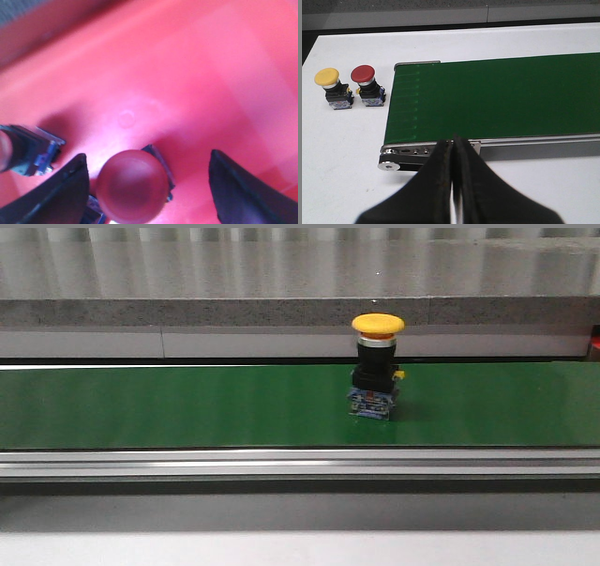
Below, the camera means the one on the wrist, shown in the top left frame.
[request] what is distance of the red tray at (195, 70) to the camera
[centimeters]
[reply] 19.9 cm
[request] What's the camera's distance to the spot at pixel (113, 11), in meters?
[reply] 0.216 m
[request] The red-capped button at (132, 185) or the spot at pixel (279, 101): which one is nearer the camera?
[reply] the red-capped button at (132, 185)
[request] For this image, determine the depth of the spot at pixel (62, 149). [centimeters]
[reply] 20.1 cm
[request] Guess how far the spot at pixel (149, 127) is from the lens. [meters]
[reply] 0.195 m
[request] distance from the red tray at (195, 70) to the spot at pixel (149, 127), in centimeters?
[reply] 6.3 cm
